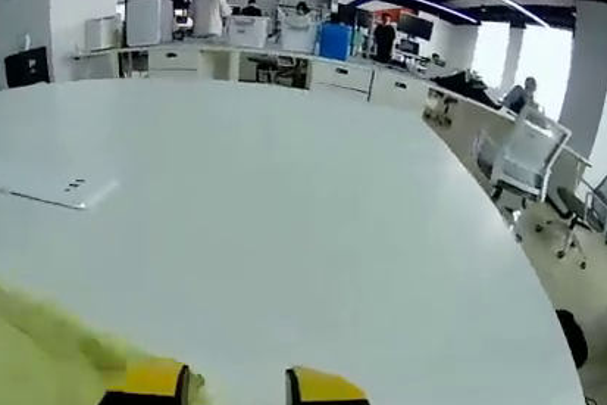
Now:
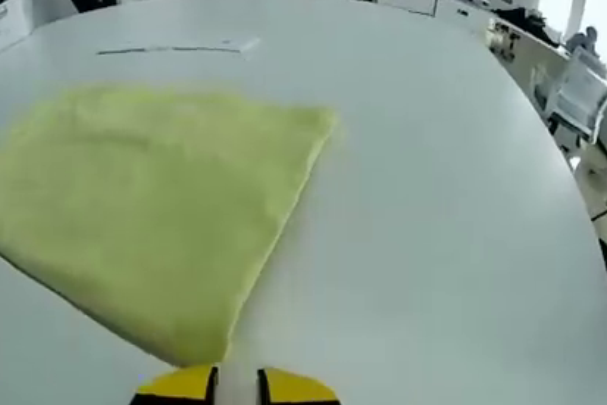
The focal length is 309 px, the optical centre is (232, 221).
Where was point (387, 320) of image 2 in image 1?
out of view
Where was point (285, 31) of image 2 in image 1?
[169, 159]
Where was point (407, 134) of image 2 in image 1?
out of view
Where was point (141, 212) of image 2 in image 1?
out of view
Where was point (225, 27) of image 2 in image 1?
[96, 148]
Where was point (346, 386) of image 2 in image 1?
out of view
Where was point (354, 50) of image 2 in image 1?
[263, 199]
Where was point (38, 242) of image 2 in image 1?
out of view
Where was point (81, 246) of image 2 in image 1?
out of view
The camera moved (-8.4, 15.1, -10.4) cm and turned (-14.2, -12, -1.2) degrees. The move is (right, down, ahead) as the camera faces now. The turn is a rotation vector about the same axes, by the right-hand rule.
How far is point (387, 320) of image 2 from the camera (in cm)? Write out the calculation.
In image 1: out of view, so can't triangulate
Depth by eye ≈ 12.9 cm
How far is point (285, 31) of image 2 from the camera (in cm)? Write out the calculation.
In image 1: (169, 159)
Lens distortion: too large to triangulate
Depth by eye ≈ 42.3 cm
